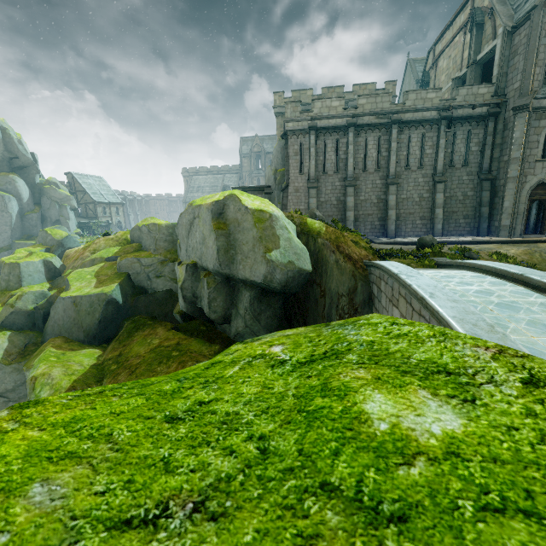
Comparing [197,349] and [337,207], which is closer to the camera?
[197,349]

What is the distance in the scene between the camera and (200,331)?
43.8 feet

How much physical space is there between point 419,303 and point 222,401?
20.7ft

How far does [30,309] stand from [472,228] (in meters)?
30.8

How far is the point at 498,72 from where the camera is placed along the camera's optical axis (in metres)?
19.5

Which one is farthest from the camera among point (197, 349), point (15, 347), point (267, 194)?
point (267, 194)

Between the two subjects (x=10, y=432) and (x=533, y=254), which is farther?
(x=533, y=254)

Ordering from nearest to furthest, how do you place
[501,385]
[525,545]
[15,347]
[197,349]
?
[525,545], [501,385], [197,349], [15,347]

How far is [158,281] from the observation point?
17031 millimetres

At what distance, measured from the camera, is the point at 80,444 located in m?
0.86

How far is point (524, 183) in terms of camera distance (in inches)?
738

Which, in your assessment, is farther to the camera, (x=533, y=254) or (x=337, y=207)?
(x=337, y=207)

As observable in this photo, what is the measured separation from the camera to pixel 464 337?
113 centimetres

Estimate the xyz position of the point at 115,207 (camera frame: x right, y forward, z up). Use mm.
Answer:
(-35296, 61219, 14635)

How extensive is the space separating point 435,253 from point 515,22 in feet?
59.4

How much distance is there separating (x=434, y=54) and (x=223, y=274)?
36759 mm

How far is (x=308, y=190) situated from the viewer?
22.3m

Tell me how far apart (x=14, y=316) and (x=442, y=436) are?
70.1ft

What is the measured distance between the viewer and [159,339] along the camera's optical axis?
40.4 feet

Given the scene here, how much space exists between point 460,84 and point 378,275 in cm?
2567

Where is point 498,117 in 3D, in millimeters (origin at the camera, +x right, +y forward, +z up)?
(16247, 19656, 11210)

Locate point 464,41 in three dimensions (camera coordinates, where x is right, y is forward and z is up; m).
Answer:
(16.96, 24.17, 20.51)

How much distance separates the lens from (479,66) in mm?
22125
